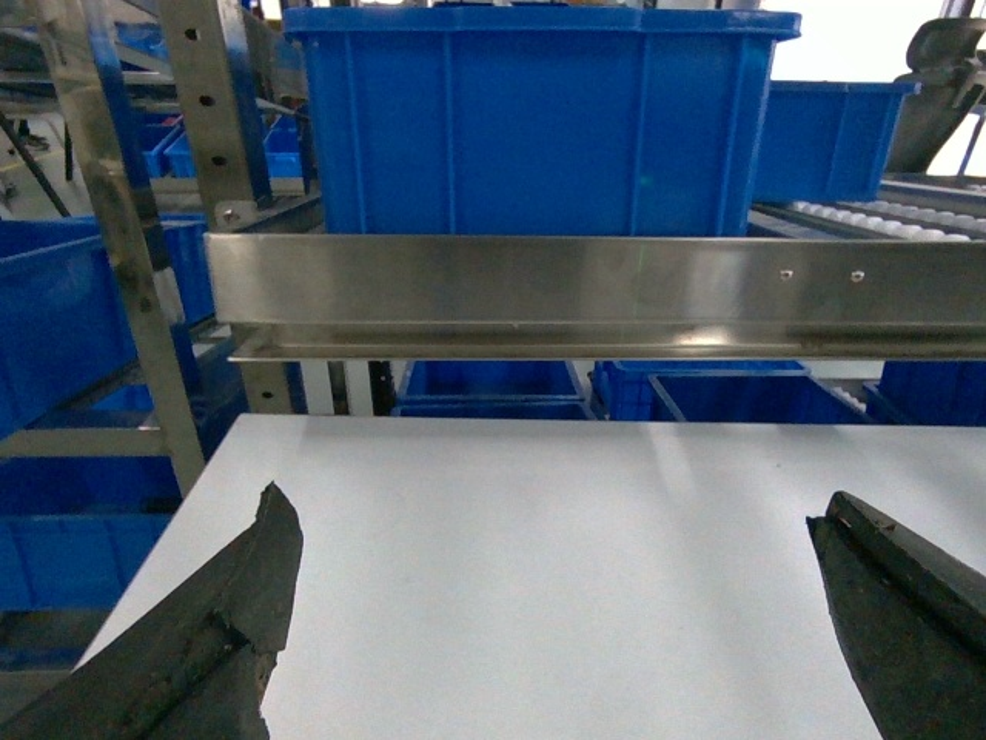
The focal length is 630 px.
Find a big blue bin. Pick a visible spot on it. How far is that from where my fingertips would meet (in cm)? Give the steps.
Where the fingertips would meet: at (563, 525), depth ≈ 10.0 cm
Big blue bin: at (539, 125), depth ≈ 45.2 cm
Forward = object depth − fingertip depth = 45.2 − 10.0 = 35.2 cm
Right of the fingertips ≈ 1.3 cm
Down from the fingertips ≈ -21.0 cm
Distance = √(forward² + right² + down²) = √(35.2² + 1.3² + (-21.0)²) = 41.0 cm
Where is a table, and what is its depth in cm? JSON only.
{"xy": [539, 572], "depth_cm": 42.8}
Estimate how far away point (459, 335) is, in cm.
51.6
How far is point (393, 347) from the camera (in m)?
0.519
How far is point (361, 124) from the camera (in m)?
0.452
